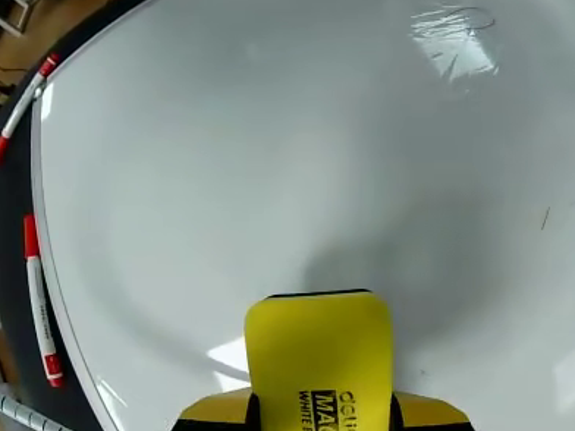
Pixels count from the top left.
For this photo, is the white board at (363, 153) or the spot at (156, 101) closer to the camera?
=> The white board at (363, 153) is closer to the camera.
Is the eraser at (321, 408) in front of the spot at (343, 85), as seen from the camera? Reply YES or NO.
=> YES.
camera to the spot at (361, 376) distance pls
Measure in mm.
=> About 83 millimetres.
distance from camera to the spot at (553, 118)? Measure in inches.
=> Depth: 5.9 inches.
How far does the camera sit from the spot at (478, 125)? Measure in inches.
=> Estimated at 6.2 inches.
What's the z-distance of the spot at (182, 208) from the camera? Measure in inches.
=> Around 7.0 inches.
